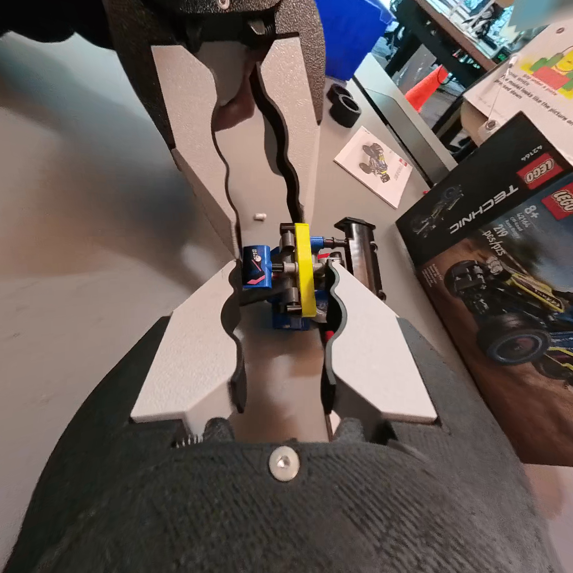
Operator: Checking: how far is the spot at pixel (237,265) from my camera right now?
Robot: Approx. 4.8 in.
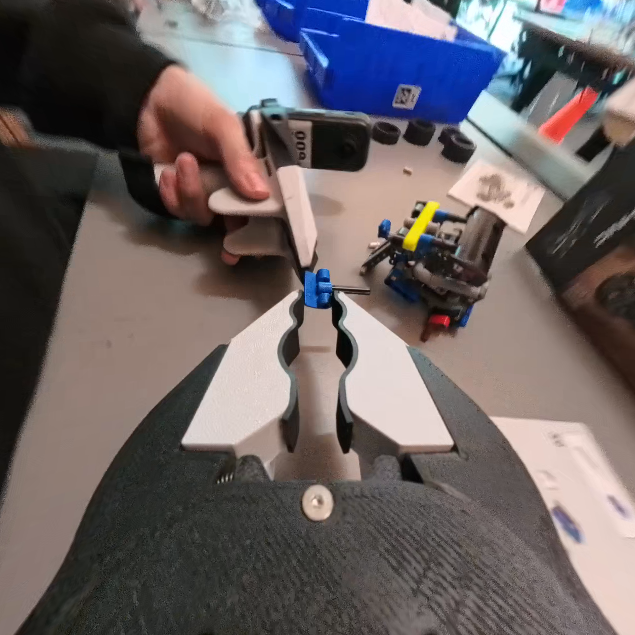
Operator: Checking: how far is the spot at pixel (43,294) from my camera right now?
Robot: Approx. 6.7 in.
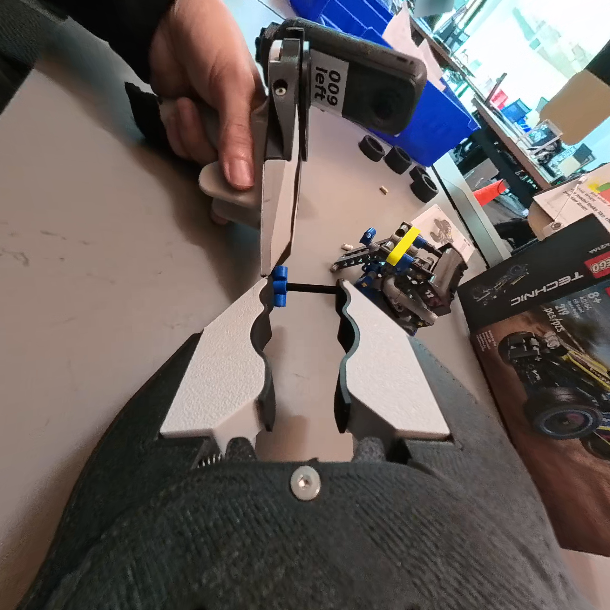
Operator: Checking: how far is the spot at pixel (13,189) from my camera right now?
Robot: Approx. 5.2 in.
